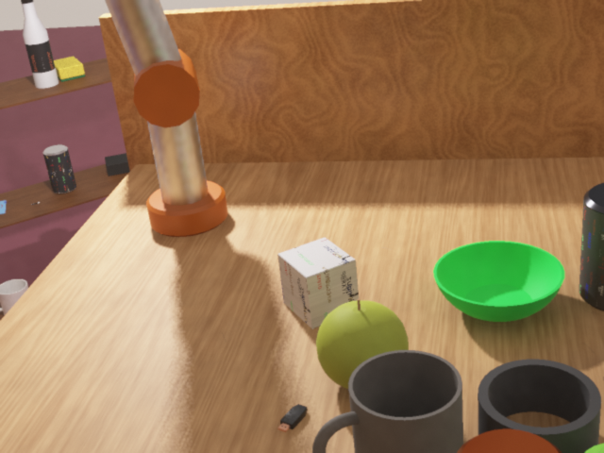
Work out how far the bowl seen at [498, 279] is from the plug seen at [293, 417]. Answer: Roughly 28.4 centimeters.
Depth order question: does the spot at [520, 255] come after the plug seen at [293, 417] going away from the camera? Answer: Yes.
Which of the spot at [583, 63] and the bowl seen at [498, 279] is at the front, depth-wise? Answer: The closer one is the bowl seen at [498, 279].
